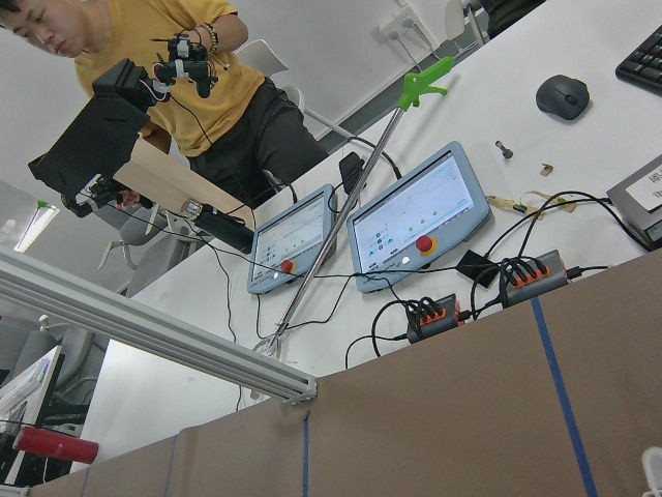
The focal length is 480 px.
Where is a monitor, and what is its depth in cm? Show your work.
Location: (435, 206)
Edges: (353, 261), (476, 178)
Size in pixels = √((476 - 353)² + (261 - 178)²) = 148 px
Real size ≈ 29.5 cm
Distance from the camera = focal length × real size / size in pixels = 480 × 29.5 / 148 = 95.7 cm
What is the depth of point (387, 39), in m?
2.301
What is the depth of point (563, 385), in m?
0.530
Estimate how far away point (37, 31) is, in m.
1.204
